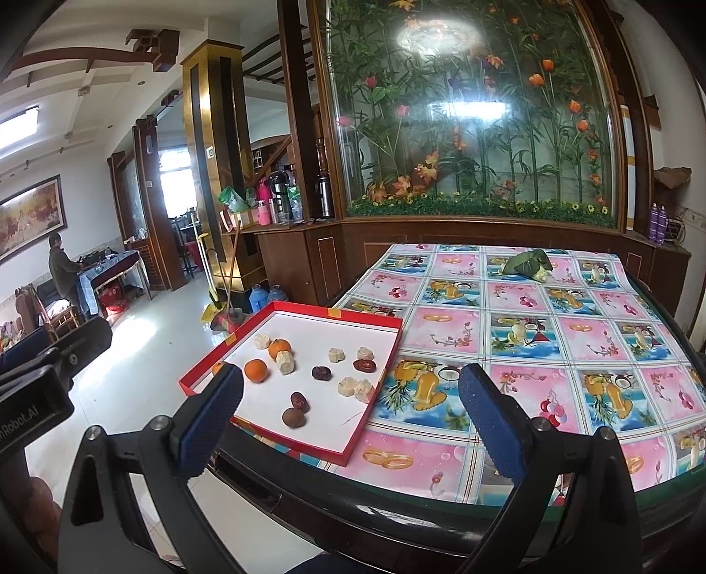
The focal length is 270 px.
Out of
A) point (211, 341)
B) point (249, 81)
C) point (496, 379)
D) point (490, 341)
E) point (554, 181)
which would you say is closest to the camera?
point (496, 379)

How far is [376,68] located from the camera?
1.21 metres

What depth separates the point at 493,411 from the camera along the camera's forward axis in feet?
0.24

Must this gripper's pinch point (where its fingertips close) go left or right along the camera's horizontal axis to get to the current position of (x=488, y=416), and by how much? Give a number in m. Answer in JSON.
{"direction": "right", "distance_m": 0.047}

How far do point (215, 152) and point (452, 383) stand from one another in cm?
224.2

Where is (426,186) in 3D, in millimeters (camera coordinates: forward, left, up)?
(1432, -441, 602)

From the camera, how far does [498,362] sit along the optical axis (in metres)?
0.35

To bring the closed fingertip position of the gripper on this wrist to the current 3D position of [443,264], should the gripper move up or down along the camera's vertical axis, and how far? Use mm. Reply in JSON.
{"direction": "up", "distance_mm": 111}

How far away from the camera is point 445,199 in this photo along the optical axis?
4.732ft

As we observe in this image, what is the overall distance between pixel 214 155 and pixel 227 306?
1248 mm

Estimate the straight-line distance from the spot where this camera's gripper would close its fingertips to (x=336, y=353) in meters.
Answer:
0.27

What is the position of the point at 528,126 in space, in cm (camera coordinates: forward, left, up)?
(104.1, -97.7, 90.2)

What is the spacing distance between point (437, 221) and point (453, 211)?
136 millimetres

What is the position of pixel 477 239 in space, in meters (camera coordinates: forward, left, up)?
(1.347, -0.695, 0.284)

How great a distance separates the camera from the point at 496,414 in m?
0.07

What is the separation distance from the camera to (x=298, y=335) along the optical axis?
0.46 metres

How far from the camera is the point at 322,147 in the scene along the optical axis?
169.9 centimetres

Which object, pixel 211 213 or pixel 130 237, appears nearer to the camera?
pixel 211 213

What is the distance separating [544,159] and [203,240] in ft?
8.74

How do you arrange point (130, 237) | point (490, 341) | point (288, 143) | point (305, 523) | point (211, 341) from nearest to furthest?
point (305, 523) → point (490, 341) → point (288, 143) → point (211, 341) → point (130, 237)

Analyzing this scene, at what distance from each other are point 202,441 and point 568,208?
1736mm

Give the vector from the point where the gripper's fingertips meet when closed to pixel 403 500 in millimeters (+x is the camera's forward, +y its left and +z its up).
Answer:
(64, -48, -156)

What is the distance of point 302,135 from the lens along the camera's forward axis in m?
1.57

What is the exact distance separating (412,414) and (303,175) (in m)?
1.67

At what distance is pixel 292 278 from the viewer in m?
1.86

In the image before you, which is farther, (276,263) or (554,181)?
(276,263)

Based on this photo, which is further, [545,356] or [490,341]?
[490,341]
